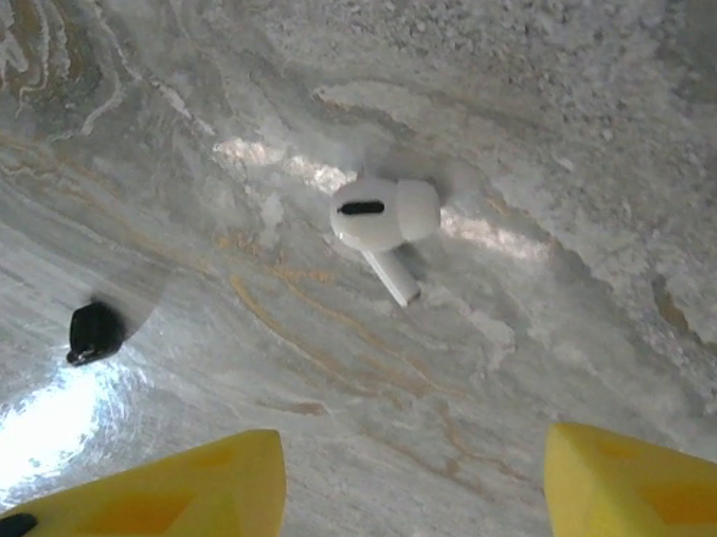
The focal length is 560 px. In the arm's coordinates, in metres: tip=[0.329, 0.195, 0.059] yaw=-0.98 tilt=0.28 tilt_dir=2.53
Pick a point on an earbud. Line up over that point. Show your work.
Earbud: at (385, 213)
Going straight down, the gripper lands at: (462, 289)
Gap right in the picture ≈ -0.014 m
Gap up in the picture ≈ 0.025 m
Picture right, in the arm's axes = (cos(yaw), sin(yaw)) = (cos(-0.98), sin(-0.98)) = (0.557, -0.830)
Picture up, in the arm's axes = (-sin(yaw), cos(yaw)) = (0.830, 0.557)
Move = gap right · picture right + gap up · picture up = -0.014 · (0.557, -0.830) + 0.025 · (0.830, 0.557) = (0.013, 0.026) m
Goal = tip + move = (0.329, 0.195) + (0.013, 0.026) = (0.342, 0.221) m
Length of the move = √(0.013² + 0.026²) = 0.029 m
Lined up before moving (within 0.02 m)? 0.029 ≥ 0.02, so no
